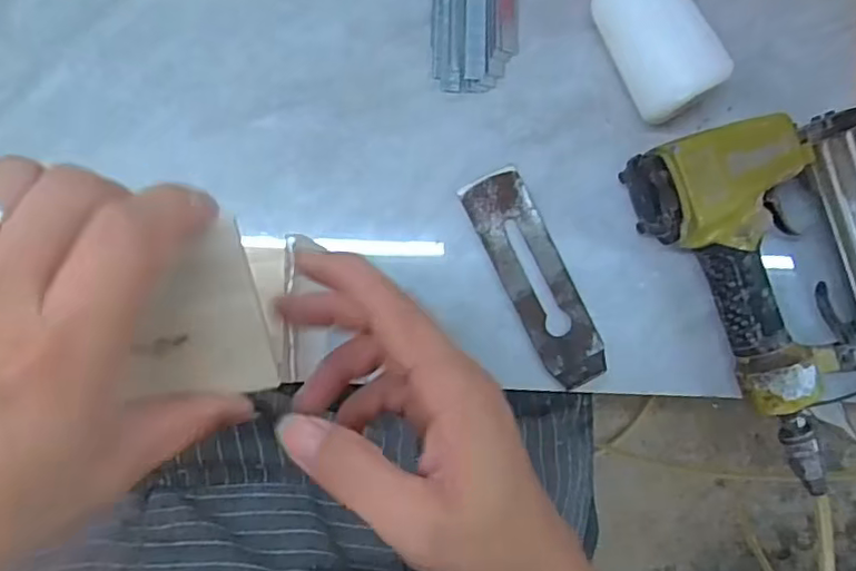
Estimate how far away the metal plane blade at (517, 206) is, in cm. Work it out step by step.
Edge pixels: (484, 176), (587, 383)
Actual span ≈ 15.9 cm
Span in the image = √((587 − 484)² + (383 − 176)²) = 231 px
Focal length ≈ 660 px
Distance from the camera = focal length × actual span / span in the image = 660 × 15.9 / 231 = 45.4 cm
